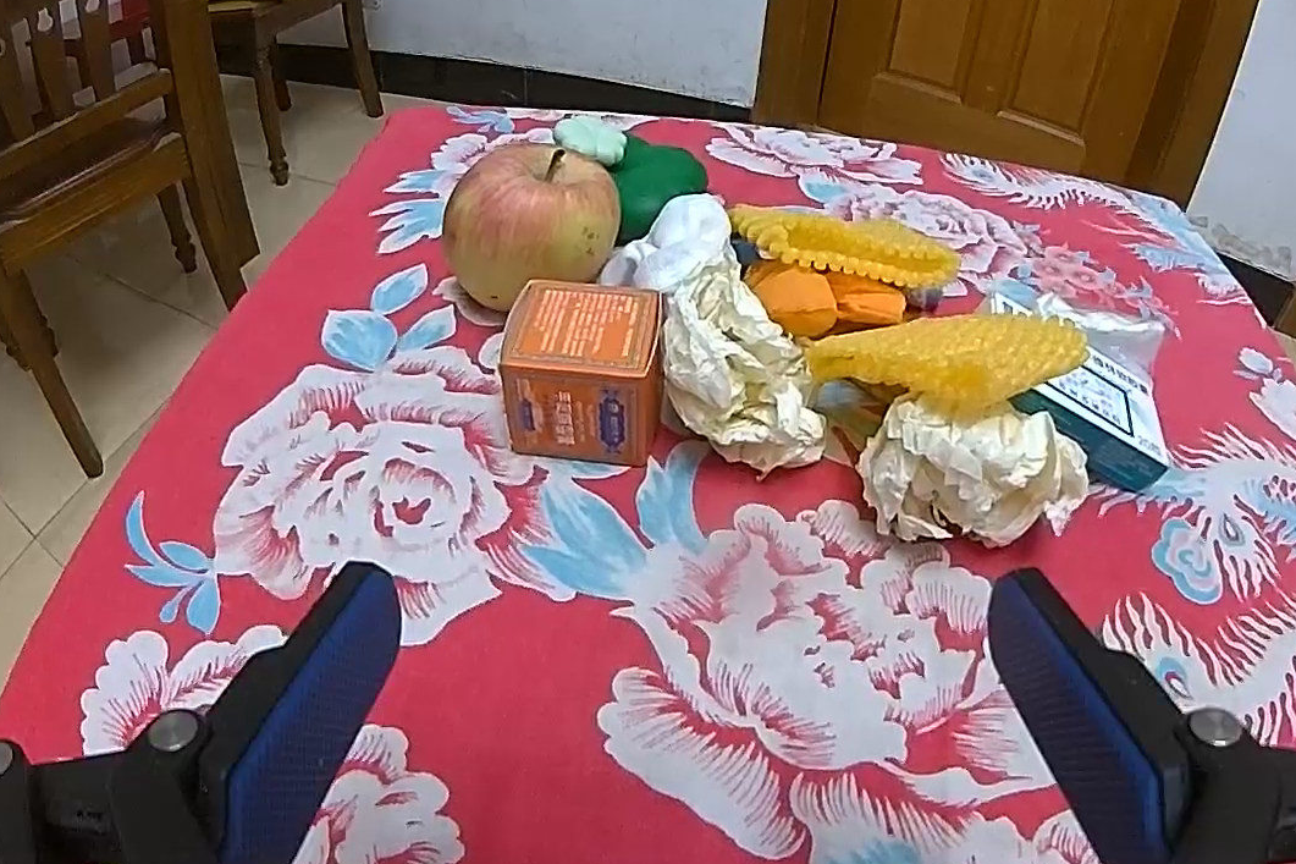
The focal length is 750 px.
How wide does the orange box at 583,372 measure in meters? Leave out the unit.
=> 0.051
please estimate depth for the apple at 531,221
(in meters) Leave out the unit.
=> 0.276
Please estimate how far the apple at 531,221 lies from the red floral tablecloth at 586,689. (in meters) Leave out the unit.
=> 0.169
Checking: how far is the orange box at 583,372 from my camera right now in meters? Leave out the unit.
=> 0.230
